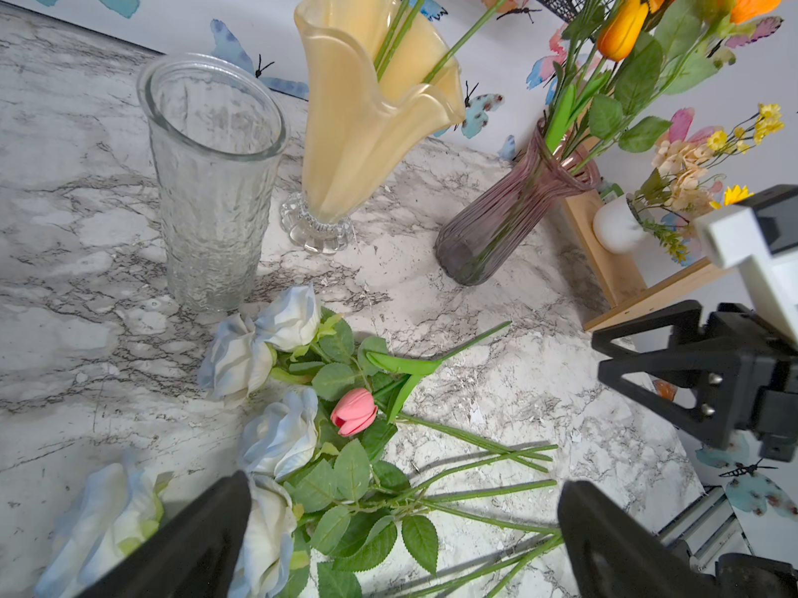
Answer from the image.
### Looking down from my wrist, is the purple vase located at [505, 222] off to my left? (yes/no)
No.

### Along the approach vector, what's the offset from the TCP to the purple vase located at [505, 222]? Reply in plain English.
349 millimeters.

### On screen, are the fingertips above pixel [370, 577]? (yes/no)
Yes.

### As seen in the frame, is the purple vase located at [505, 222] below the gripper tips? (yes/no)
No.

